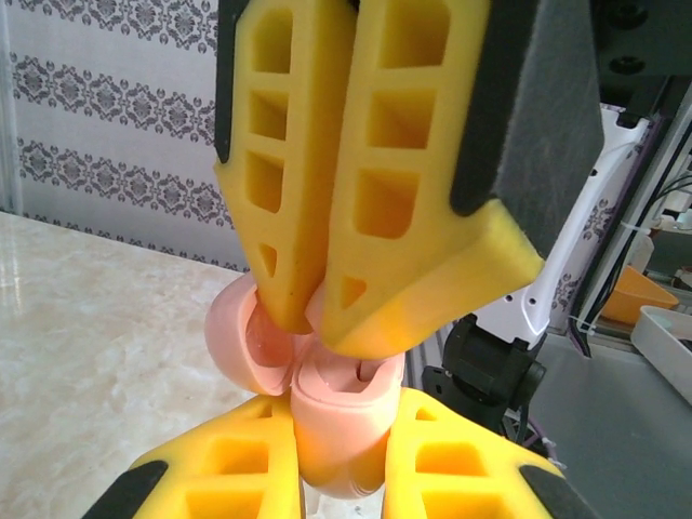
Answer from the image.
I need to know: is pixel (650, 268) nearer the camera than pixel (322, 241) is? (Y/N) N
Tell me the distance between pixel (112, 264) and pixel (650, 268). Round it. 51 in
need distance pixel (362, 83) to pixel (322, 241)
Round it. 1 in
How far back from the lens is pixel (381, 203)? Round it. 3 in
